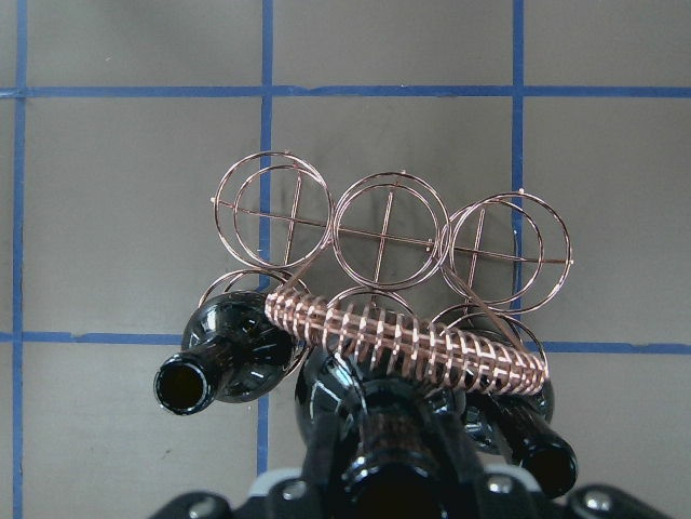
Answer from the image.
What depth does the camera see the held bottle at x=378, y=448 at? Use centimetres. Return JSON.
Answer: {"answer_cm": 12.6}
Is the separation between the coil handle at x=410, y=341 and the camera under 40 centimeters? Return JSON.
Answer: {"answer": true}
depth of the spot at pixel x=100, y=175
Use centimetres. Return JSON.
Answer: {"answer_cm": 48.2}
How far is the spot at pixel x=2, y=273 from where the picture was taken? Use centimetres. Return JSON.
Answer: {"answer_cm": 48.8}
